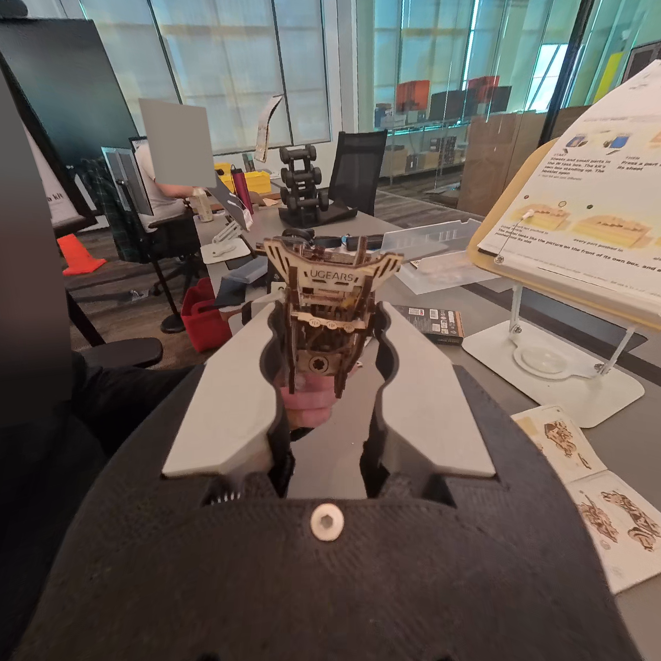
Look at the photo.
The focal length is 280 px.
**Question:** The surface at (553, 421) — depth? Answer in meters.
**Answer:** The depth is 0.36 m.

**Question:** Estimate the distance between the camera and the surface at (409, 10). Answer in meters.
**Answer:** That's 4.09 m.

**Question:** If you measured from the camera, would the surface at (77, 26) or the surface at (124, 1) be closer?
**Answer:** The surface at (77, 26).

**Question:** What's the distance from my viewpoint to the surface at (272, 389)? Answer in meters.
**Answer:** It's roughly 0.08 m from the lens.

